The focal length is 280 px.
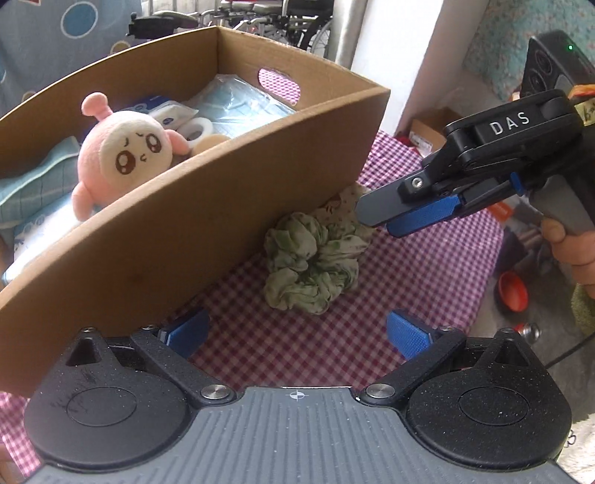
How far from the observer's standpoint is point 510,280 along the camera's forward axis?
75.5 cm

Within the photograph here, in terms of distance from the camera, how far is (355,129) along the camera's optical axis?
0.662 ft

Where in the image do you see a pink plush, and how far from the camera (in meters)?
(130,152), 0.182 meters

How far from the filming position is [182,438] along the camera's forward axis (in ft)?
0.136

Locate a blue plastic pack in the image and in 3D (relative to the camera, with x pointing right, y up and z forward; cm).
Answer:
[242, 104], at (-6.9, 17.1, 30.5)

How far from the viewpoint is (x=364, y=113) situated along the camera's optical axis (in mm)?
194

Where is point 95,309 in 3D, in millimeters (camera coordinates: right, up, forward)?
(-106, -33, 115)

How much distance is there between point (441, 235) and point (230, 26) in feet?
4.888

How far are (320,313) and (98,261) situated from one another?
0.459 ft

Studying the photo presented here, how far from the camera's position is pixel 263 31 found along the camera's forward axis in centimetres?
84.8

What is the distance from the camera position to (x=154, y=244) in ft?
0.408

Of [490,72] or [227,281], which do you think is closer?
[227,281]

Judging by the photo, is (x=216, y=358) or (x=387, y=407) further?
(x=216, y=358)

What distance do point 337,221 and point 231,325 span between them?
0.133 metres

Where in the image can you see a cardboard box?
[185, 223]

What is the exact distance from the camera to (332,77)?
23.3 centimetres

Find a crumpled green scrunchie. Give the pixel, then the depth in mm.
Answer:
(312, 260), 206 mm

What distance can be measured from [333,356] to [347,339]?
0.018 metres

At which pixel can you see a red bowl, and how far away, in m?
[513,290], 0.743 m

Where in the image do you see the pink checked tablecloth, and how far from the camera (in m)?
(409, 279), 0.233 m

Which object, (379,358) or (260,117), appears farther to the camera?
(260,117)

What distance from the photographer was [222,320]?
0.191 meters

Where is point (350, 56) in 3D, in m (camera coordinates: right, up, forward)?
(0.195, 0.714, 0.867)
